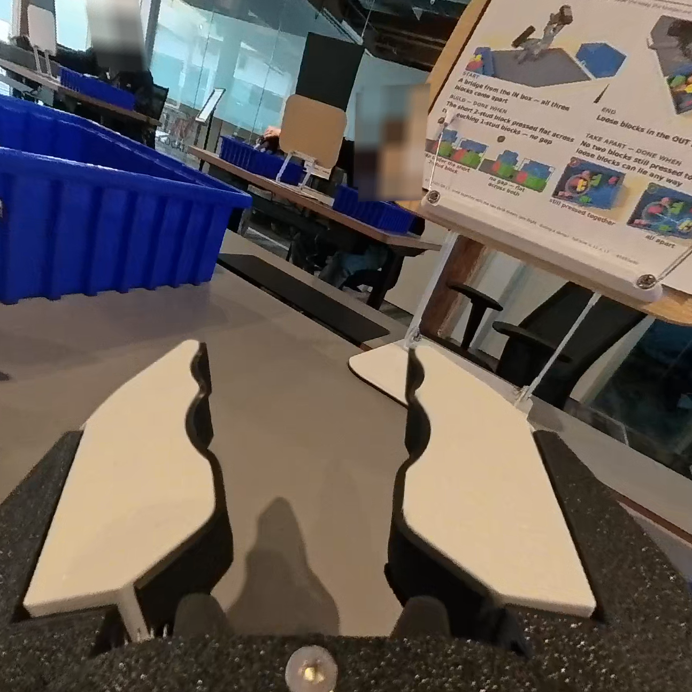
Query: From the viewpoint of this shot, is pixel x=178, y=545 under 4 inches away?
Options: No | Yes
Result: Yes
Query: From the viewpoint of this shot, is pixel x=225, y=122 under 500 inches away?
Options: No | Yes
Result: Yes
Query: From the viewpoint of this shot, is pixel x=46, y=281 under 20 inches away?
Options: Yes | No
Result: Yes
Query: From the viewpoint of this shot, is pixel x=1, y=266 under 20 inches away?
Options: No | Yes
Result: Yes
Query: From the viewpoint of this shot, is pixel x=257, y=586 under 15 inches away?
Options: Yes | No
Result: Yes
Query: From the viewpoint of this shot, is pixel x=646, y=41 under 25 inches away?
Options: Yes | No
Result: Yes
